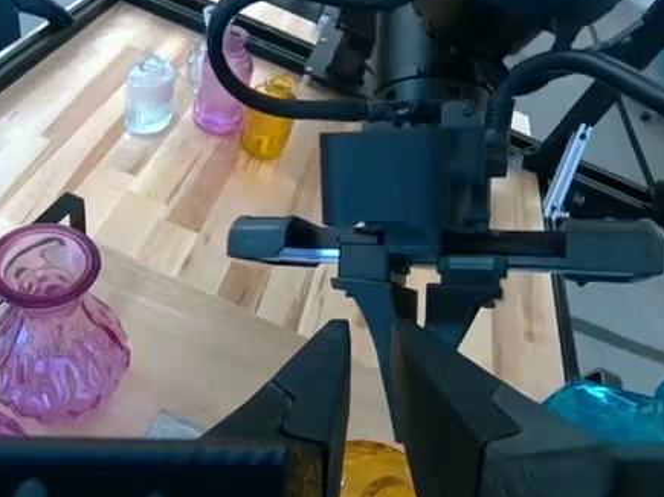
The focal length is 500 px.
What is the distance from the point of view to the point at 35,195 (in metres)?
0.50

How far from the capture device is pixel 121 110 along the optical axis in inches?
24.11

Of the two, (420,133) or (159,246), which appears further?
(159,246)

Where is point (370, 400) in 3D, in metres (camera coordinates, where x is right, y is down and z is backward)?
(0.024, 0.096, -0.311)

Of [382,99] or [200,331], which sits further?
[200,331]

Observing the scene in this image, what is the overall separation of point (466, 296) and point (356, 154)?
3.08 inches

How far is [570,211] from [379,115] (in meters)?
0.77

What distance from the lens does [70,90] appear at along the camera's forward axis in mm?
604

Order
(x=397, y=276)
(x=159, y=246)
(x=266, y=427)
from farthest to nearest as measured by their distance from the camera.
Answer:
(x=159, y=246)
(x=397, y=276)
(x=266, y=427)

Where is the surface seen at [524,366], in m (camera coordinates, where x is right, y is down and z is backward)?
(0.221, 0.136, -0.564)

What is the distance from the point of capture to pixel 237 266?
0.52 metres

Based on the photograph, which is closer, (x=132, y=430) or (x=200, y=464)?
(x=200, y=464)

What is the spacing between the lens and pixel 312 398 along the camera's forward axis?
0.07 meters

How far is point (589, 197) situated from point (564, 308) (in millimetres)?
295

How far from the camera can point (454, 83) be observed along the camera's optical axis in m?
0.21

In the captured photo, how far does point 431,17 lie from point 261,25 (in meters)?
0.70

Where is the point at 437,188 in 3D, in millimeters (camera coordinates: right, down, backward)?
(34, -19, -160)

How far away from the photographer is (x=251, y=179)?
2.004ft

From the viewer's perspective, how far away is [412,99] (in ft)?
0.69

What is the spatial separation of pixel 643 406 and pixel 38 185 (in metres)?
0.54

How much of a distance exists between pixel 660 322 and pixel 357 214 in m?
2.43

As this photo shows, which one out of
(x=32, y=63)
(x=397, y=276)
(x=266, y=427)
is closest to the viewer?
(x=266, y=427)

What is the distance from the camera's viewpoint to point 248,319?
32.0 cm
